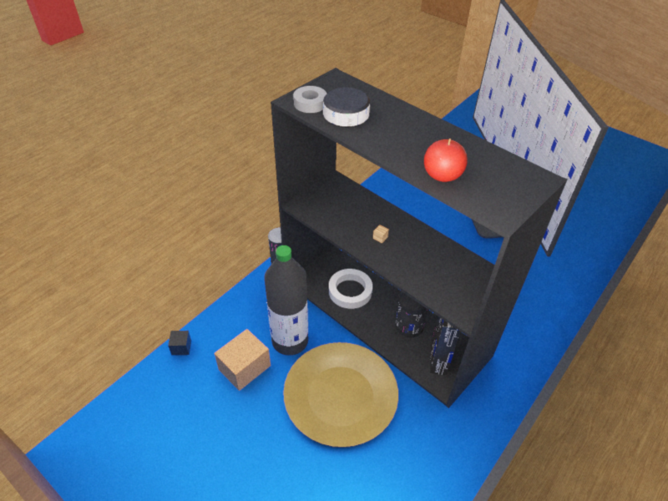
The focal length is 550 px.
> Checking: how far is pixel (x=268, y=277) from my camera right now?
About 1.12 metres
> Let me check the distance from the box near (x=242, y=359) to pixel (x=173, y=229).
About 1.36 metres
> How much distance separates the camera from the cube near (x=179, y=342)?
About 1.25 metres
> Give an estimate of the distance between the cube near (x=179, y=342) and the monitor near (x=536, y=114).
About 1.00 metres
> How far away does the box near (x=242, y=359) sit from the point where this was shot?
About 1.19 metres
> Estimate how far from the lens pixel (x=173, y=229) is.
About 2.41 metres
> What's the camera depth reading for the monitor near (x=536, y=114)?
About 1.33 metres
